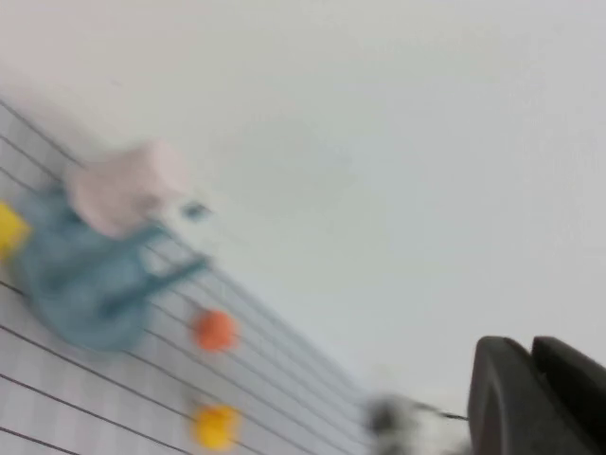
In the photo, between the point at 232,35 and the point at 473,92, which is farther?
the point at 473,92

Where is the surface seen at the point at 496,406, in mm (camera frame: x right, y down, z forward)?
(30, 27, 91)

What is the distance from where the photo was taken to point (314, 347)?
1.054 m

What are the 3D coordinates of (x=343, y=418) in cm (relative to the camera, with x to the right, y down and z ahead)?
(6.6, 32.8, 102.2)

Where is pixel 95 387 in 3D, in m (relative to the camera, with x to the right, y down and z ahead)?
(-0.190, 0.139, 0.523)

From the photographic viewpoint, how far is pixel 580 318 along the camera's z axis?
1.095 metres

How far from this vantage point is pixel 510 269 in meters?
0.947

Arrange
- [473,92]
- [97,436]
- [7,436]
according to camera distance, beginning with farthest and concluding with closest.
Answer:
[473,92] > [97,436] > [7,436]

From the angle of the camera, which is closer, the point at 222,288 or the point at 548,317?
the point at 222,288

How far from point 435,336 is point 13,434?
794 mm

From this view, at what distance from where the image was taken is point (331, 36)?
60.3 cm

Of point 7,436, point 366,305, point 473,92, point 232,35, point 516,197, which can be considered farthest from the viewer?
point 366,305

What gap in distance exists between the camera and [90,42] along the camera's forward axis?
0.584 metres

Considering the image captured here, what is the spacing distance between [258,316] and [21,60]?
1.566 ft

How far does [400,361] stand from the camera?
3.771ft

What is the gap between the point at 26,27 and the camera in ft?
1.860

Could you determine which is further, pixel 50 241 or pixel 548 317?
pixel 548 317

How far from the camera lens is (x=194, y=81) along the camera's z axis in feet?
2.051

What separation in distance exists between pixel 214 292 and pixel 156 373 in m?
0.204

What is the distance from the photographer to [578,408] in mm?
90

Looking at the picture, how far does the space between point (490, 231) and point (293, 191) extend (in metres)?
0.318

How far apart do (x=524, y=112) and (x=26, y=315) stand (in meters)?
0.591

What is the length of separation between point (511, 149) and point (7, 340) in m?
0.611
